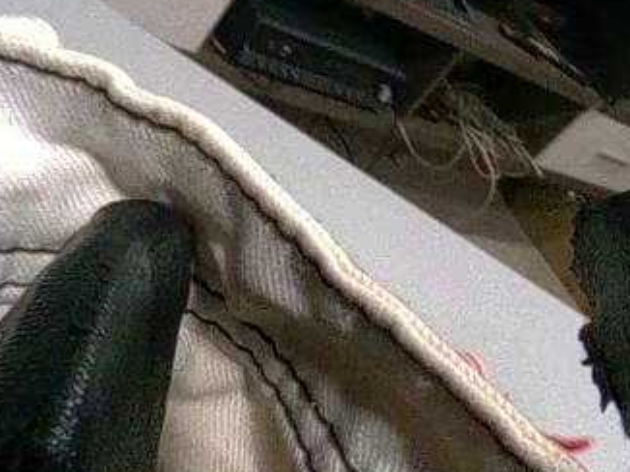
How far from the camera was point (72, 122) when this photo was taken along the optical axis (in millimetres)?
97

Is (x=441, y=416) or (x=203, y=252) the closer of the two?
(x=441, y=416)

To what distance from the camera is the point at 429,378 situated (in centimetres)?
7.8

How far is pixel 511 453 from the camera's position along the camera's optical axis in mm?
73

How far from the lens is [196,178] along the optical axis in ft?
0.305

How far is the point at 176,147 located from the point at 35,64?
0.020 metres

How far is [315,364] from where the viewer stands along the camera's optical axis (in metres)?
0.095

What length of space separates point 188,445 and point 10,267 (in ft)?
0.120

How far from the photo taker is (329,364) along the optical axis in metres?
0.092

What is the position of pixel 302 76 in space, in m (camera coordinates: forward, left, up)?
(1.351, 0.026, 0.279)

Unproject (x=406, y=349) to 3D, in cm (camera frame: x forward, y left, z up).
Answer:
(7.9, -0.9, -1.1)

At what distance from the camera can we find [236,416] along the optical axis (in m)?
0.114

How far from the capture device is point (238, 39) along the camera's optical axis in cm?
126.3

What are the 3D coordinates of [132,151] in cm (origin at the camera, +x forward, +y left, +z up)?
(9.7, 2.3, 1.0)

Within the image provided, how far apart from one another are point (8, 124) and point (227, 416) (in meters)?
0.051

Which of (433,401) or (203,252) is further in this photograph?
(203,252)

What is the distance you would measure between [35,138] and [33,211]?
0.012 m

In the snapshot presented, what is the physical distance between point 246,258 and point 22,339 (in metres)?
0.031

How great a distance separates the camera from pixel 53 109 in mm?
97

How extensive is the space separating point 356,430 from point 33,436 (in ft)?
0.137
